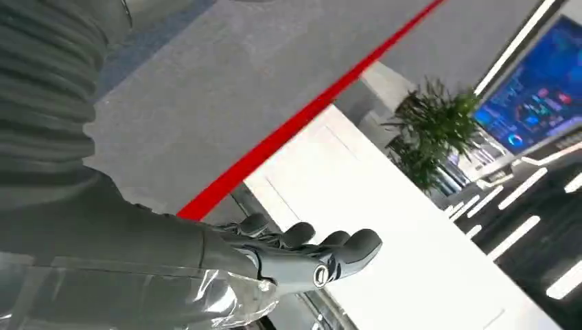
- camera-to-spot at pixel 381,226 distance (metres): 2.07
